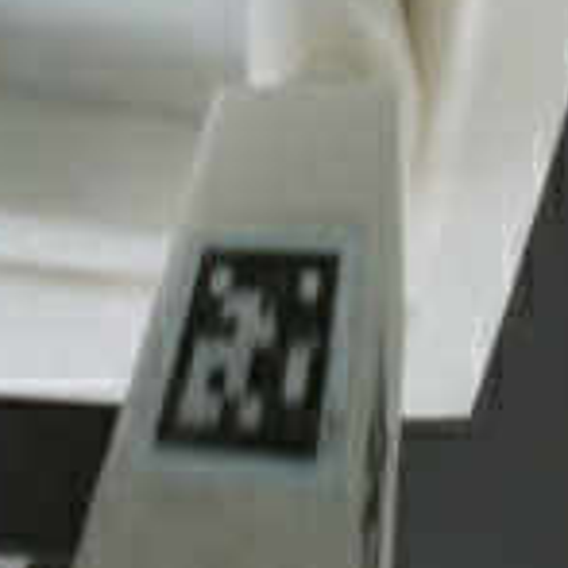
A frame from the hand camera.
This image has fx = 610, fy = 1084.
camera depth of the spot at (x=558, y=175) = 15.9 cm
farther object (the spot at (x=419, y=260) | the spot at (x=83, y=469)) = The spot at (x=83, y=469)
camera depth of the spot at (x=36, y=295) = 12.8 cm
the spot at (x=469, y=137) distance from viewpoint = 12.1 cm
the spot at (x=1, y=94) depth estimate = 13.5 cm
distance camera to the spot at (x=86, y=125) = 13.5 cm
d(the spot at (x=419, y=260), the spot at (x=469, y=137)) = 2.0 cm
